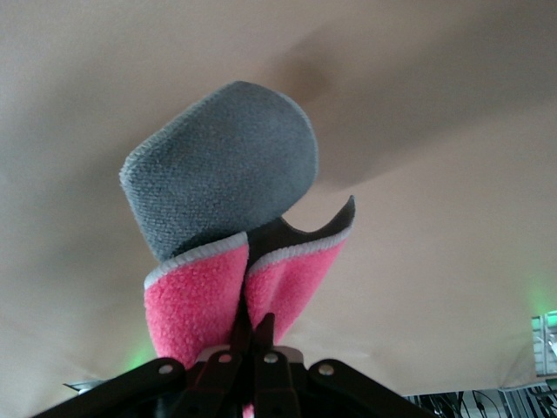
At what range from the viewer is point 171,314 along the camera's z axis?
0.525 feet

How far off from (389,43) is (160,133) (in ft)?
0.552

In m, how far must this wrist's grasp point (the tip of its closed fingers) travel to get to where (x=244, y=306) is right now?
0.019

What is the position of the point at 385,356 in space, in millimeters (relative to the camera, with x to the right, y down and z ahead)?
(179, 250, 574)

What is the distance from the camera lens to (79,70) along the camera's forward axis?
0.263m

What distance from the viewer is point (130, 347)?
637mm

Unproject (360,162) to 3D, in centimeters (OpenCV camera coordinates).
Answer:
(7.2, -4.3, 30.3)

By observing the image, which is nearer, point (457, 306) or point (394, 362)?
point (457, 306)

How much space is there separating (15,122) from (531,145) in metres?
0.451

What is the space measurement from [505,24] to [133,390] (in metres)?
0.287

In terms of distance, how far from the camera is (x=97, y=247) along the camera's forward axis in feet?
1.385

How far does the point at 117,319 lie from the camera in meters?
0.555

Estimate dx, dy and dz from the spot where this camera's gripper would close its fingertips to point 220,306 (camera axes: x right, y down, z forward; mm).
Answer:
(-19, -12, 4)

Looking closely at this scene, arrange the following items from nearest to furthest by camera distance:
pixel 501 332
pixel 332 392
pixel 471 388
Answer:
pixel 332 392 → pixel 501 332 → pixel 471 388

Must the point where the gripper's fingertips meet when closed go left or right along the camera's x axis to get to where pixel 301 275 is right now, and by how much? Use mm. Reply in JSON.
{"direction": "right", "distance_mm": 23}

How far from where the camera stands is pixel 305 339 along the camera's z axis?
0.549m

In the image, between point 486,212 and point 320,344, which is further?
point 320,344

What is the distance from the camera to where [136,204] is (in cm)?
16.8

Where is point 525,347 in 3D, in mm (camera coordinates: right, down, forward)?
(378, 211, 516)

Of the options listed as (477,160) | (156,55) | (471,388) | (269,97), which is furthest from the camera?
(471,388)

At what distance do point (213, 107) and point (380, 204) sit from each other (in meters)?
0.210

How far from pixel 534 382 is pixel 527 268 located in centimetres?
36.1

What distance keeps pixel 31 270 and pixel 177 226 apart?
1.404 feet

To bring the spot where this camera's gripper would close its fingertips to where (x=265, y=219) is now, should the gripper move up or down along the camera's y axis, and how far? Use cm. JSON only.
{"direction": "up", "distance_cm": 5.5}

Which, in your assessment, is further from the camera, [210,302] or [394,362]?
[394,362]

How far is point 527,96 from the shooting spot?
25.1 centimetres

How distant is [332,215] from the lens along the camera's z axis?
352 mm
